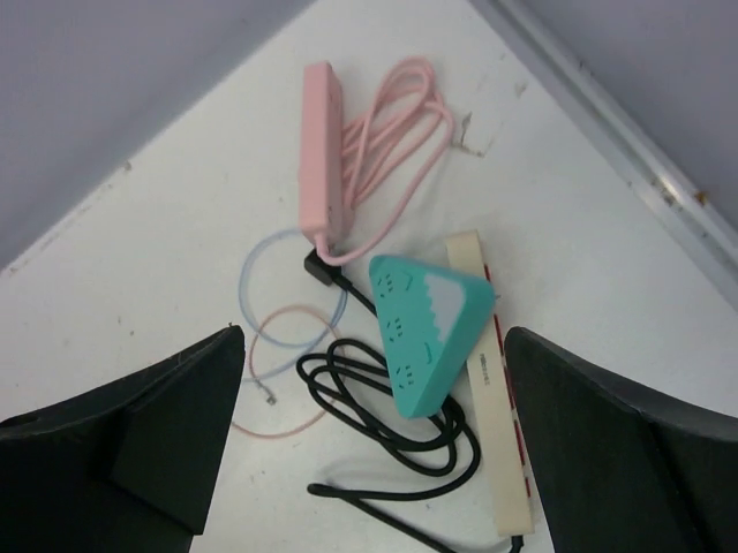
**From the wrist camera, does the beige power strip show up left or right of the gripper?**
right

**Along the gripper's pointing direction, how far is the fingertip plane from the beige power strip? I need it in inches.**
2.0

